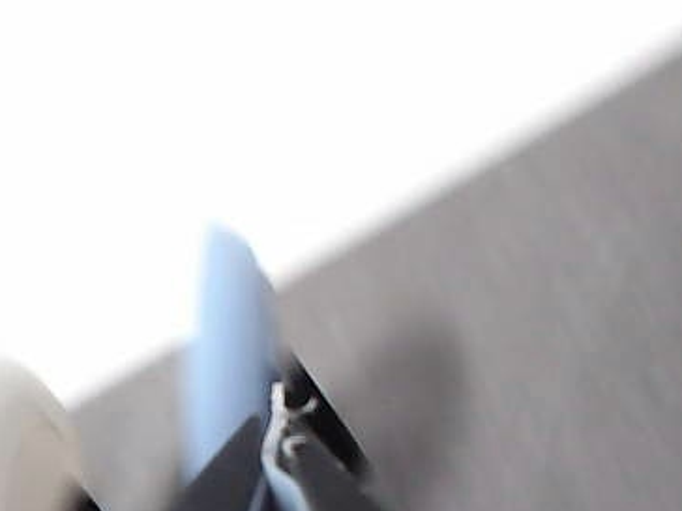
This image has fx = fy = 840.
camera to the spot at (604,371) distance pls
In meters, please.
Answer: ~0.458 meters.
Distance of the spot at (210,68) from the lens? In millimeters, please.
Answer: ~715 millimeters.
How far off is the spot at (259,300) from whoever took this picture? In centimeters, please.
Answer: ~40.7 centimeters.
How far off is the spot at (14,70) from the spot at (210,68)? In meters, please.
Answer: ~0.164 meters.
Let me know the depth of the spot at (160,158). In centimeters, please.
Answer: ~74.3 centimeters.
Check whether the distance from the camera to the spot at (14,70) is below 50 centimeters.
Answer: Nope.
